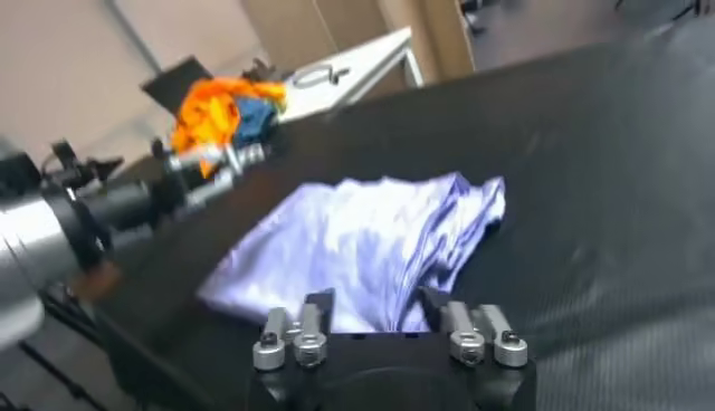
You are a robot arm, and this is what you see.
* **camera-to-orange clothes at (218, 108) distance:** 92 centimeters
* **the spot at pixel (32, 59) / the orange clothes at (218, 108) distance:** 264 centimeters
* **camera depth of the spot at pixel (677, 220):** 24 centimeters
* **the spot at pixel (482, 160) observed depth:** 40 centimeters
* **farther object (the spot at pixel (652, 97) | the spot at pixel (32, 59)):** the spot at pixel (32, 59)
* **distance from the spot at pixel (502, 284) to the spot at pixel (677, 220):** 12 centimeters
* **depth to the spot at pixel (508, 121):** 44 centimeters
